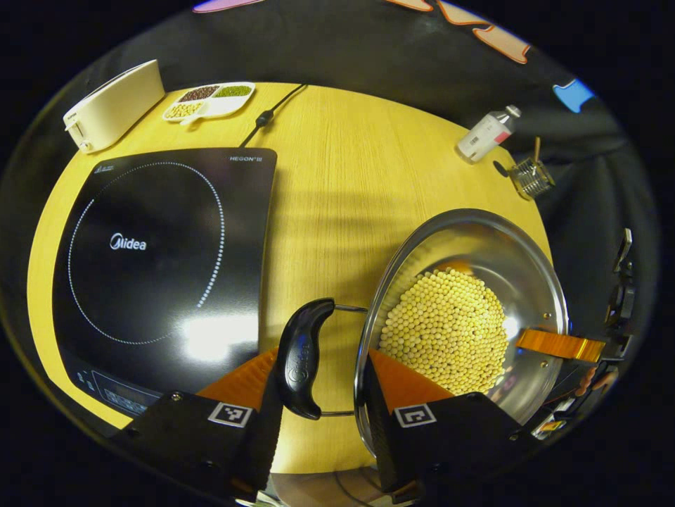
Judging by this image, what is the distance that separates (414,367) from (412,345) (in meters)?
0.024

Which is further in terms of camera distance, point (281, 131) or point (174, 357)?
point (281, 131)

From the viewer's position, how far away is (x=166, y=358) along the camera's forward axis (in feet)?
0.403

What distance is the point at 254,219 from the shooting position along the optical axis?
185mm

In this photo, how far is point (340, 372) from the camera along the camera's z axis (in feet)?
0.655

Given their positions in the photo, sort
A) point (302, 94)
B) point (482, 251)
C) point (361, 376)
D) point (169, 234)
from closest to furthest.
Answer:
1. point (361, 376)
2. point (169, 234)
3. point (482, 251)
4. point (302, 94)

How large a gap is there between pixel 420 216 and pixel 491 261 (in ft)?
0.399

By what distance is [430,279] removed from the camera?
0.195 metres

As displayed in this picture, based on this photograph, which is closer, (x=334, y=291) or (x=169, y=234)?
(x=169, y=234)

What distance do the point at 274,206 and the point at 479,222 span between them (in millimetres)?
213

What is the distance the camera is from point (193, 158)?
0.600 feet

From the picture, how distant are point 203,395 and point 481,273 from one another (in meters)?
0.257

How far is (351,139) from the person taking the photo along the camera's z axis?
307 mm

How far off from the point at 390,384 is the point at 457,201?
1.073 feet

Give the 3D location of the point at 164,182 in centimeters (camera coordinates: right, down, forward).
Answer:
(-17.1, -8.3, 16.6)

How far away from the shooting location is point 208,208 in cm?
17.4

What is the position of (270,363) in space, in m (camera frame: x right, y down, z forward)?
(-0.036, 0.069, 0.106)

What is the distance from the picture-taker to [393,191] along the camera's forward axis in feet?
0.950

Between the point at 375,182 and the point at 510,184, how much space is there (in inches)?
15.71

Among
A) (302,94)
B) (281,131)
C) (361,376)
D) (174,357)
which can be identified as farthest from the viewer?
(302,94)

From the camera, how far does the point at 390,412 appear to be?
2.53 inches

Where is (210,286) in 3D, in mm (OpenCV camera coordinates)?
(-100, 29, 156)

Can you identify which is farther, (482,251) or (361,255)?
(361,255)
